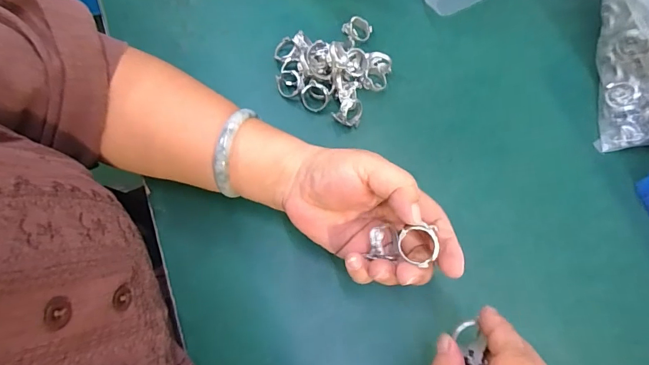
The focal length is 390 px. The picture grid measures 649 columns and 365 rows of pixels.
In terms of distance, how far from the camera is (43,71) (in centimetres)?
25.1

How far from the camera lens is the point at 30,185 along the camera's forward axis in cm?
20.6

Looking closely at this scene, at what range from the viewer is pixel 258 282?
31.2cm

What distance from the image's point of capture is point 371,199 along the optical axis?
25.8 cm

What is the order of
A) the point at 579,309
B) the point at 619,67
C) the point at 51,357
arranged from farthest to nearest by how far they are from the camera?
the point at 619,67 > the point at 579,309 > the point at 51,357

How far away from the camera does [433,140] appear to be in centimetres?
36.1

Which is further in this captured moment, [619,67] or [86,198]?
[619,67]

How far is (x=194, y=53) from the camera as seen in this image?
387mm

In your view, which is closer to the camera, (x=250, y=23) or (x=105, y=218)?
(x=105, y=218)

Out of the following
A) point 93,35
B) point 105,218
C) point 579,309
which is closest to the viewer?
point 105,218

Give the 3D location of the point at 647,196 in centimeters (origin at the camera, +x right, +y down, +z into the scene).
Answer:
(27.4, 1.2, 33.3)

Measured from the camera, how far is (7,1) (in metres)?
0.261

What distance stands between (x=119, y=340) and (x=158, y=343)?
0.024 m

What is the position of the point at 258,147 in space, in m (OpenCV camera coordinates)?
(-0.047, -0.025, 0.278)

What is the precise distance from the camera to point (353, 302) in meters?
0.309

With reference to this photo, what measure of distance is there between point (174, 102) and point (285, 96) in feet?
0.371

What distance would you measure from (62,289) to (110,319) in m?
0.034

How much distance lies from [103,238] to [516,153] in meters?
0.339

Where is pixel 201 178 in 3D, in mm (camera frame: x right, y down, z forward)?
(-93, -3, 296)

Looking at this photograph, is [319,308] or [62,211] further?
[319,308]

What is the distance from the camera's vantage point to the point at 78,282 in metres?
0.204

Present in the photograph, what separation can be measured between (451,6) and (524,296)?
27.9 centimetres

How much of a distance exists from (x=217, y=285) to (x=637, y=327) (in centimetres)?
33.1
